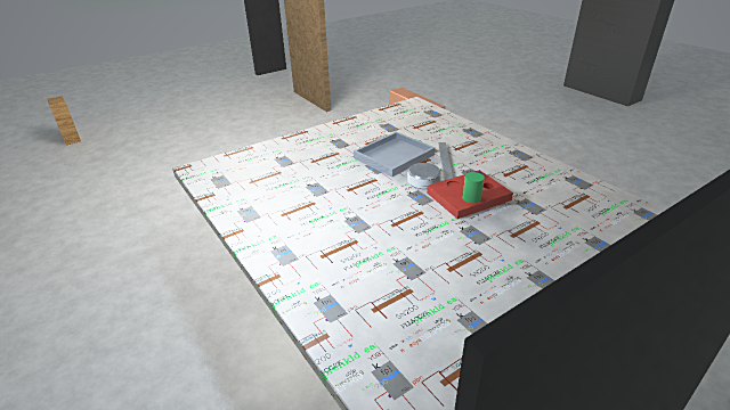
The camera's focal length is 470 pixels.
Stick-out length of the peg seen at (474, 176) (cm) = 5.9
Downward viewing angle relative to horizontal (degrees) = 34
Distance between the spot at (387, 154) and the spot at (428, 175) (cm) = 20.0
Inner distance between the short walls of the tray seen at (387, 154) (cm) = 16.2
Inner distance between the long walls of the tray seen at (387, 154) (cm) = 13.9
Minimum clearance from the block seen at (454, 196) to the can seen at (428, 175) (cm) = 0.9
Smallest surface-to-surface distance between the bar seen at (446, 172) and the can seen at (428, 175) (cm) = 1.1
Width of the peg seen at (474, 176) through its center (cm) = 4.4
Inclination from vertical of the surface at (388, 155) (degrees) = 90
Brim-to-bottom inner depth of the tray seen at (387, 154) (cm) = 1.7
